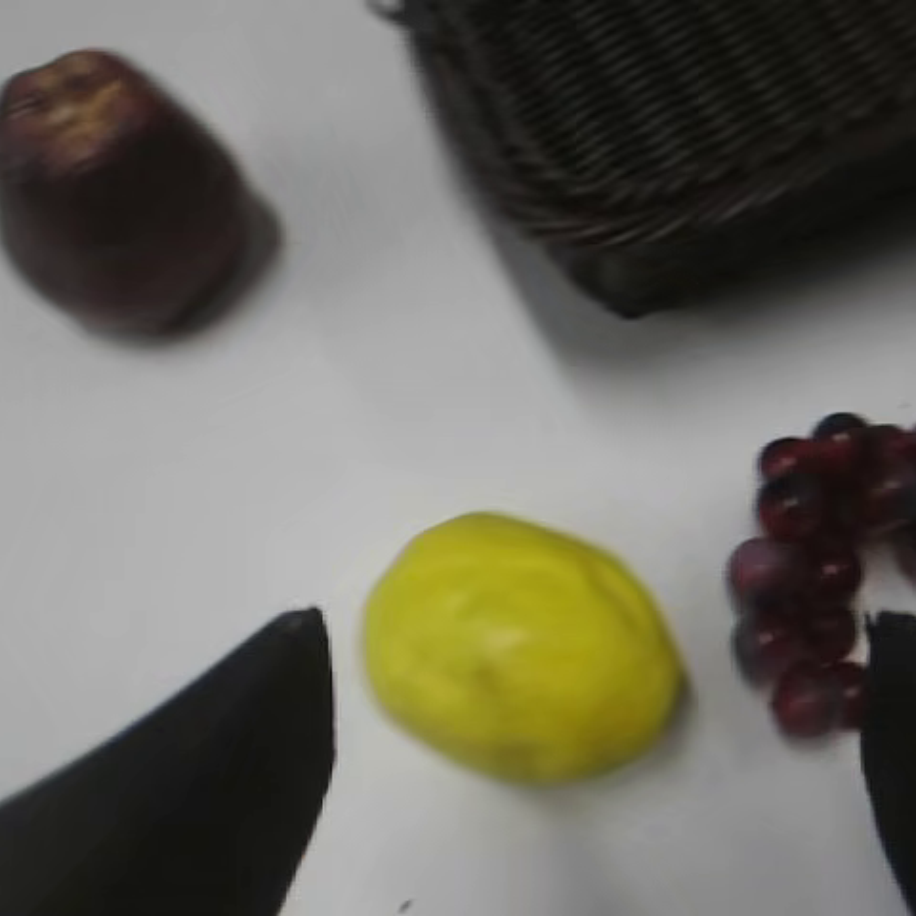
1. Where should a text box go to avoid covering the red fruit at (808, 701), right or left?
left
2. Would a gripper nudging the red fruit at (808, 701) straight to the image's vertical midline push it left or right?
left
